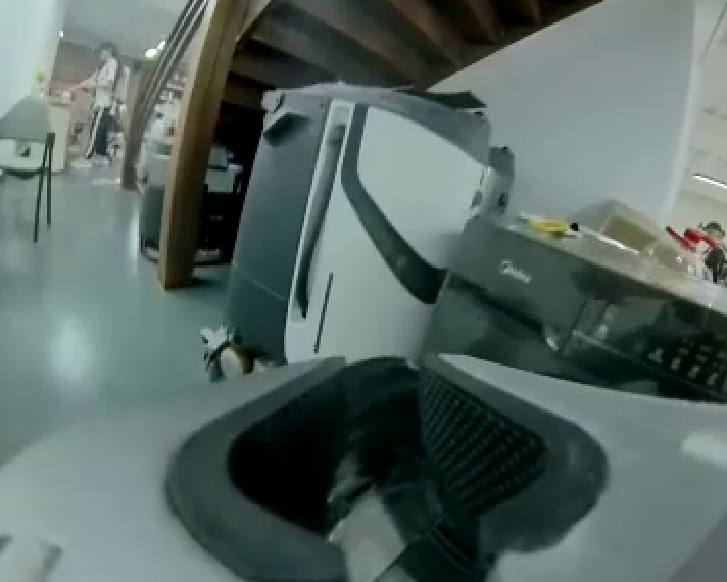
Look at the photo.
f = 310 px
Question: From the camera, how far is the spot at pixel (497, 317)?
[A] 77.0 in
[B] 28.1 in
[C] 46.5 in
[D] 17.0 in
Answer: [D]

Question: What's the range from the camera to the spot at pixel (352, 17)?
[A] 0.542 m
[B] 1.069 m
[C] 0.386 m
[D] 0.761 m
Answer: [B]

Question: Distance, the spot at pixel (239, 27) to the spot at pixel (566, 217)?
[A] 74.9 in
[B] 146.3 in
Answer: [A]

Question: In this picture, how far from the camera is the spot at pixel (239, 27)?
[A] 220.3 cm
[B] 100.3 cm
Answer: [B]

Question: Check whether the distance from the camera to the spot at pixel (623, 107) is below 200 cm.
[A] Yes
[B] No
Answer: [A]

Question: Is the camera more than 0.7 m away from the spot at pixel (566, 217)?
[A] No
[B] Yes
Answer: [B]

